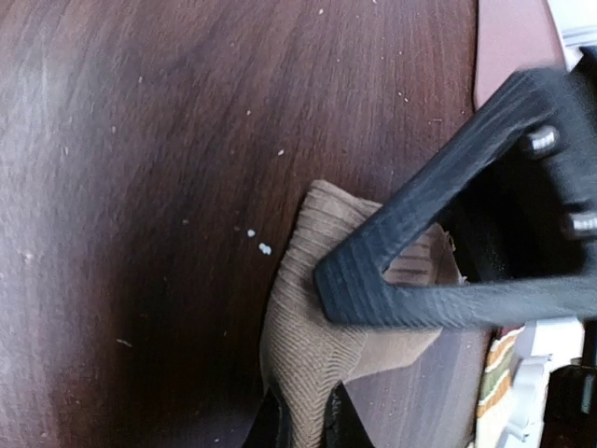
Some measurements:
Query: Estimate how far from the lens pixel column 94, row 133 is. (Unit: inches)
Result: Maybe 2.7 in.
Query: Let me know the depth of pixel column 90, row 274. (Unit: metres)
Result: I'd estimate 0.068 m.
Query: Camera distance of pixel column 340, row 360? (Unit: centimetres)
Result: Roughly 9.2 cm from the viewpoint.
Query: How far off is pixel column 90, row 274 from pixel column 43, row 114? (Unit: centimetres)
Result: That's roughly 4.4 cm.
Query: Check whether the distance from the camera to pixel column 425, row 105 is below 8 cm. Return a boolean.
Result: false
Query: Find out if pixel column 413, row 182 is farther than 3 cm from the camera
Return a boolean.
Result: true
